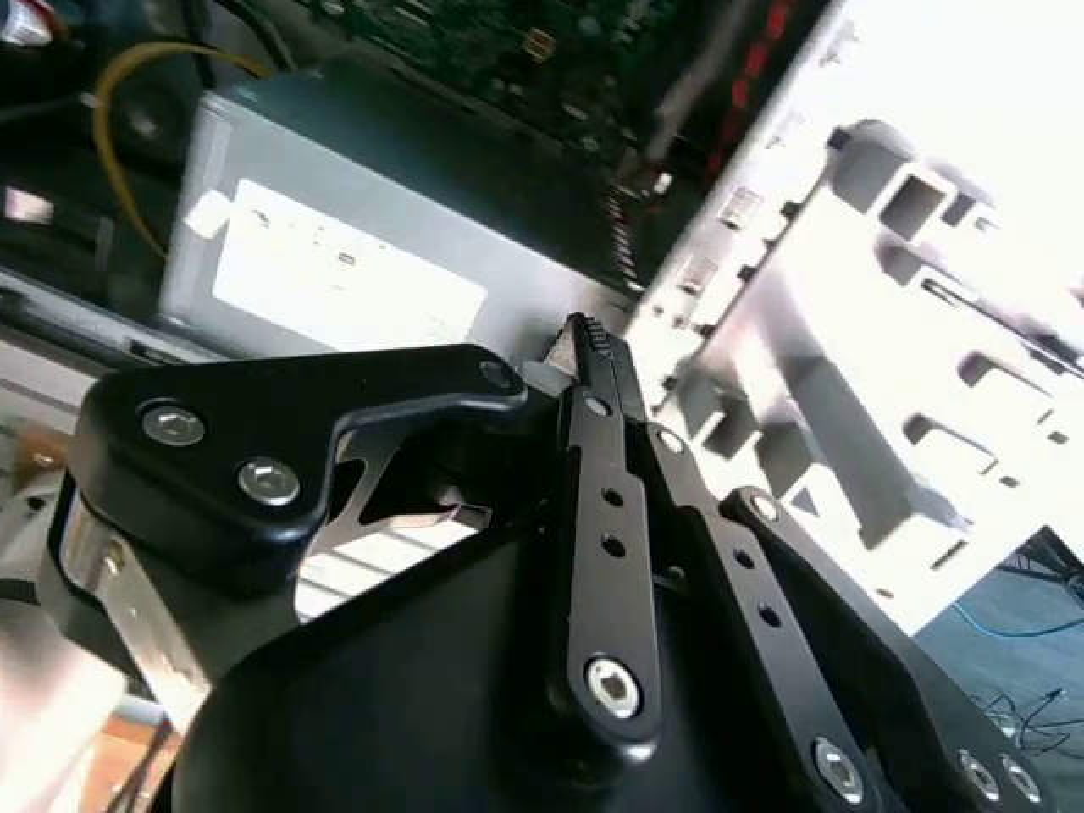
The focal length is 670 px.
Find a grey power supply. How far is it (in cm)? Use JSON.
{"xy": [359, 212], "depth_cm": 20.4}
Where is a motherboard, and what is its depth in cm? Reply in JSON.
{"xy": [559, 63], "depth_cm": 30.7}
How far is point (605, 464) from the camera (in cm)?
10.3
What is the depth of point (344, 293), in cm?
21.8
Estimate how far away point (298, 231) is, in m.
0.208
